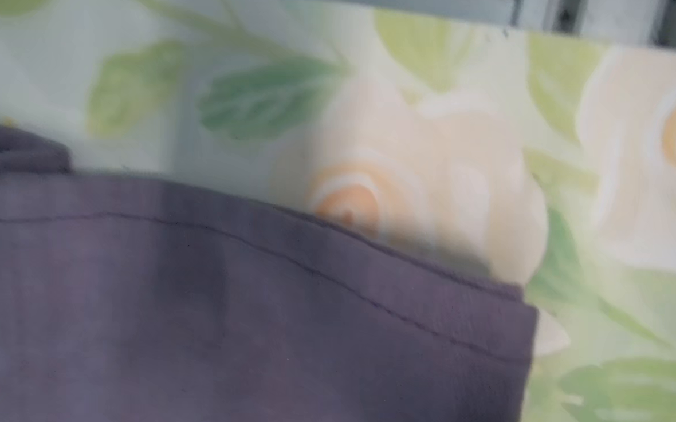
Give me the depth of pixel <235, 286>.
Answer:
About 4.9 inches.
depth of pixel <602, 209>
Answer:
It's about 4.2 inches away.
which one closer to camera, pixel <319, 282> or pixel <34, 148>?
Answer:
Pixel <319, 282> is nearer.
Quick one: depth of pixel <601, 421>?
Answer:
I'd estimate 4.3 inches.
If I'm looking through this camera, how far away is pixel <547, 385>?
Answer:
Depth: 4.4 inches.
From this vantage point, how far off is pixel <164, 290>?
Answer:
It's roughly 5.1 inches from the lens.
